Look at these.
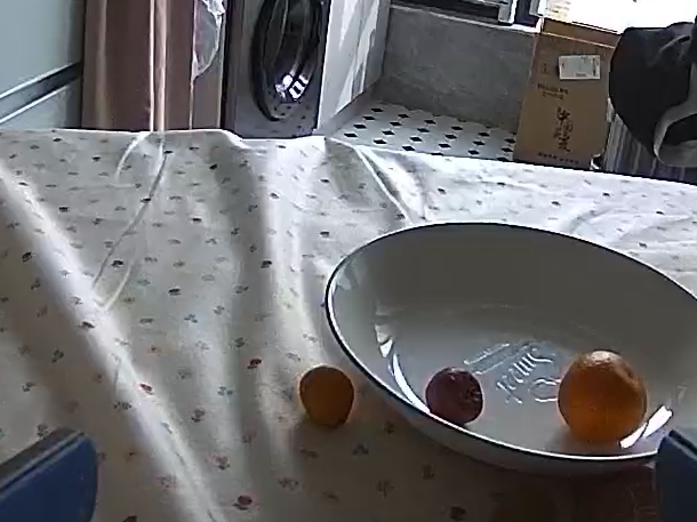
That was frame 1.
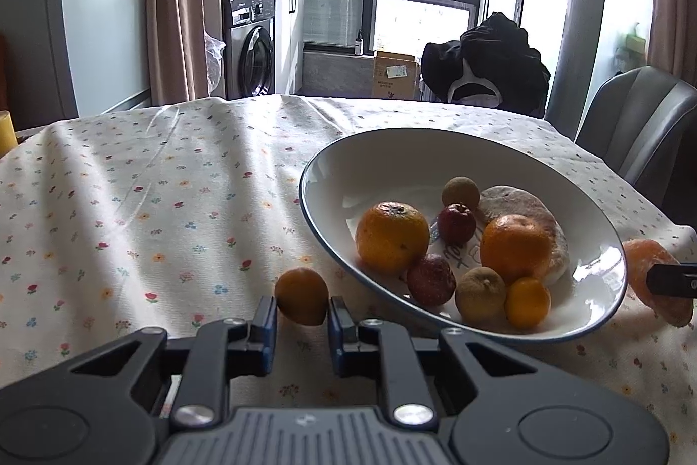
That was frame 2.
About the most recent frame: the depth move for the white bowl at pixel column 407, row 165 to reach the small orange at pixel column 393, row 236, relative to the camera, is closer
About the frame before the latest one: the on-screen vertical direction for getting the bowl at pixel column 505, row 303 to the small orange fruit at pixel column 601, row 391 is down
